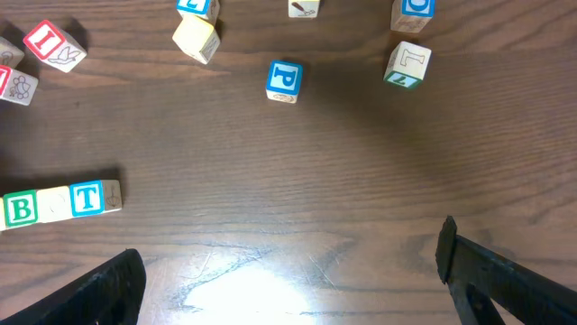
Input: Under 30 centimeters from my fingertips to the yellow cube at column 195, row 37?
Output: yes
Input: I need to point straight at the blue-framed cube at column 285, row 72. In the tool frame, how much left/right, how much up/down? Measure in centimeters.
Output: left: 0.2 centimeters, then up: 3.3 centimeters
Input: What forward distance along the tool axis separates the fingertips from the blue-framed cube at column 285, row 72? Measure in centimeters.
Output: roughly 21.0 centimeters
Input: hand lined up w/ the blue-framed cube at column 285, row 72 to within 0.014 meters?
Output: no
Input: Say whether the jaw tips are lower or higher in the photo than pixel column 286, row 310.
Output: higher
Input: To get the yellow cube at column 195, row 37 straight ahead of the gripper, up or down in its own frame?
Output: up
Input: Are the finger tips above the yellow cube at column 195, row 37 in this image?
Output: no
